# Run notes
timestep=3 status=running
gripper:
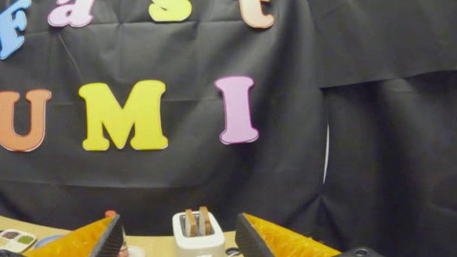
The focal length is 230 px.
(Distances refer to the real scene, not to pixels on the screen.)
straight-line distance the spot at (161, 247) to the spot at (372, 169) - 77.2cm
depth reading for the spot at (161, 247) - 66.3cm
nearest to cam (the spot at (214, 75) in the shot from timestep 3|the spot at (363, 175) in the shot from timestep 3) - the spot at (363, 175) in the shot from timestep 3
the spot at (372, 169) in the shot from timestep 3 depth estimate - 67.1cm
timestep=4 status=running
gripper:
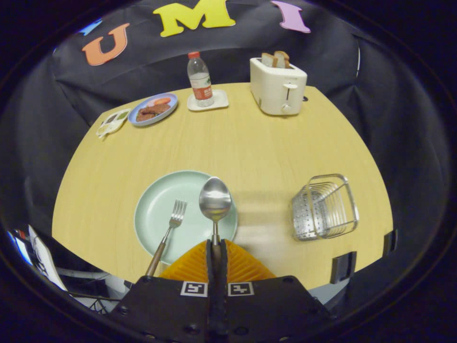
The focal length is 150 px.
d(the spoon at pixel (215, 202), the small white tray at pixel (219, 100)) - 45.2cm
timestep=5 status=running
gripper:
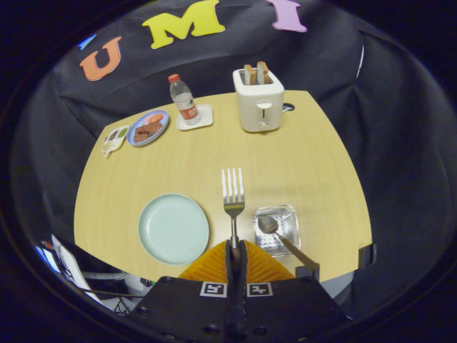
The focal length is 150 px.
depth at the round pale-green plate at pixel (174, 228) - 33.9cm
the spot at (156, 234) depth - 33.3cm
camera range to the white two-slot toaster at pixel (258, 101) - 33.9cm
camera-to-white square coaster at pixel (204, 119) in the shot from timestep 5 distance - 52.0cm
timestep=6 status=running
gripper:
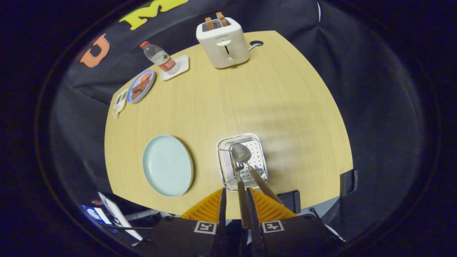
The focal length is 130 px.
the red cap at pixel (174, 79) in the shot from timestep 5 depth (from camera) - 32.3cm
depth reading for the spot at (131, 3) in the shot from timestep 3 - 82.5cm
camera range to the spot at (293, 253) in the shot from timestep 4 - 22.0cm
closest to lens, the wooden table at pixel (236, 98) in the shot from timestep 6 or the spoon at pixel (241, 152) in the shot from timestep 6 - the spoon
